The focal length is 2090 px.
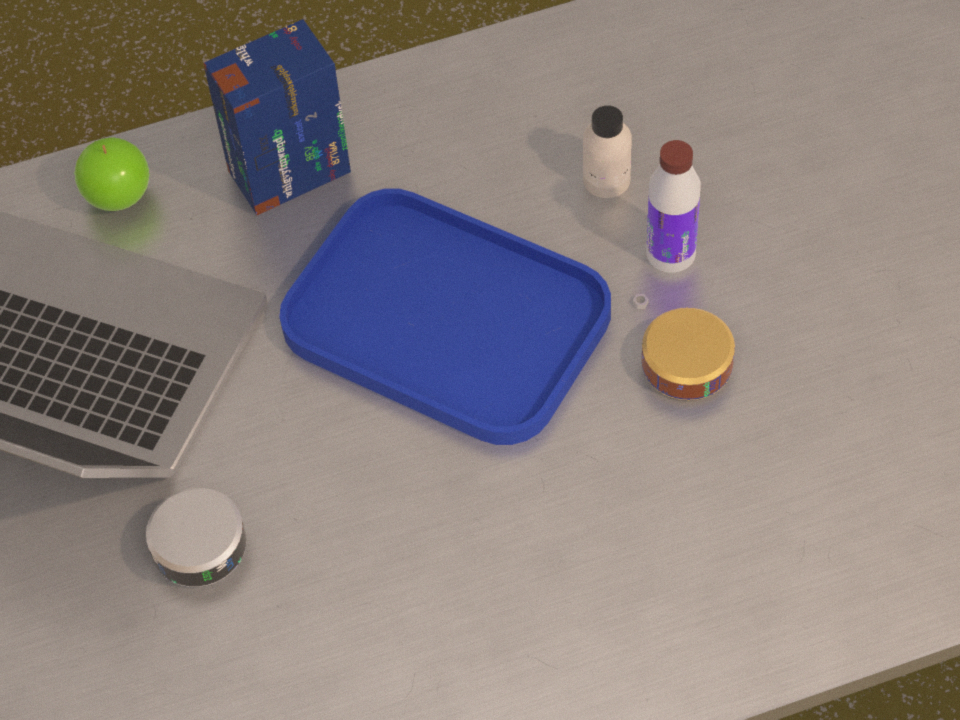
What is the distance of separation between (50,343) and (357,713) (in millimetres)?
484

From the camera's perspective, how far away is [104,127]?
3.299 m

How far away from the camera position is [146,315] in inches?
78.56

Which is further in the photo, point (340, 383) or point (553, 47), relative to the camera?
point (553, 47)

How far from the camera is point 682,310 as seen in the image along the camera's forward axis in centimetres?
194.4

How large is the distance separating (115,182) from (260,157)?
0.147 m

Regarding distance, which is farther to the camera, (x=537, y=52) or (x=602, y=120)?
(x=537, y=52)

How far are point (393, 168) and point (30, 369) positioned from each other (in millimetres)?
412

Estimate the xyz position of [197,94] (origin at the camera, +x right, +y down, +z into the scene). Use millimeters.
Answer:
(-449, -422, 3328)

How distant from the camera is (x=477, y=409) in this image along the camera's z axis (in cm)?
193.1

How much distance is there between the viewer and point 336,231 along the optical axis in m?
2.028

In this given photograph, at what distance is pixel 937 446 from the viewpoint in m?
1.892

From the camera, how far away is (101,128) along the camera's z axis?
3298 millimetres

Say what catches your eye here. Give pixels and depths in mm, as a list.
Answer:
- box (279, 116): 1976 mm
- can (196, 537): 1833 mm

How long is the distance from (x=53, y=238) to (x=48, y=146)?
127.6cm

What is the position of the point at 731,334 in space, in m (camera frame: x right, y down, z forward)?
(0.232, -0.023, 1.930)

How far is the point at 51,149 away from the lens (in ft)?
10.756
